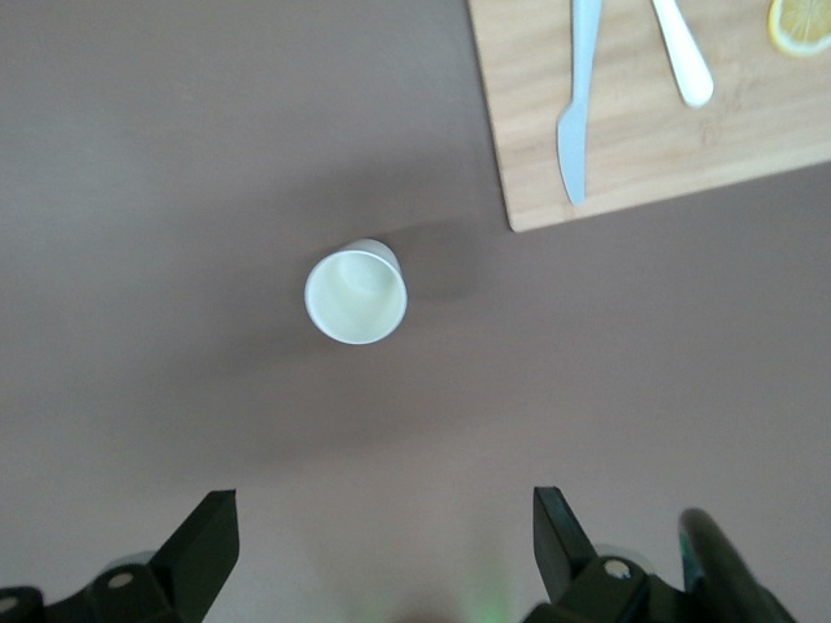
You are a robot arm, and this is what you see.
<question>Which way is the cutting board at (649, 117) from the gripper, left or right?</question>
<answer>right</answer>
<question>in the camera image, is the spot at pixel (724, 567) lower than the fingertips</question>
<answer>yes</answer>
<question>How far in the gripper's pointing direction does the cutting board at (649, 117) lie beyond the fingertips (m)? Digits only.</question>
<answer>0.26</answer>
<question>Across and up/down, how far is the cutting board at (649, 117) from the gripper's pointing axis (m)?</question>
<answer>0.20 right; 0.19 up</answer>
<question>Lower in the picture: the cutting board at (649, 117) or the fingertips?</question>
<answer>the fingertips</answer>
